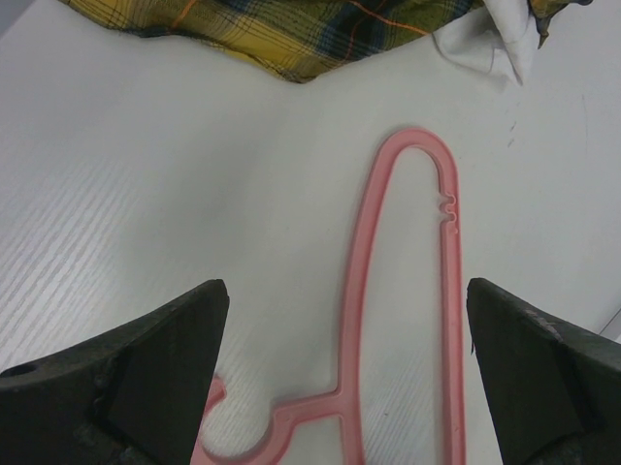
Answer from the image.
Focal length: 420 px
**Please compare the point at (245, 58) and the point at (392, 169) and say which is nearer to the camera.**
It looks like the point at (245, 58) is nearer.

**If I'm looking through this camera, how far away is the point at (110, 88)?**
Approximately 263 mm.

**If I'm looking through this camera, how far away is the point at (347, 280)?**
It's about 319 mm away.

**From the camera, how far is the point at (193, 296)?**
124 mm from the camera.

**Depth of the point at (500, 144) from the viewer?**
About 374 mm.

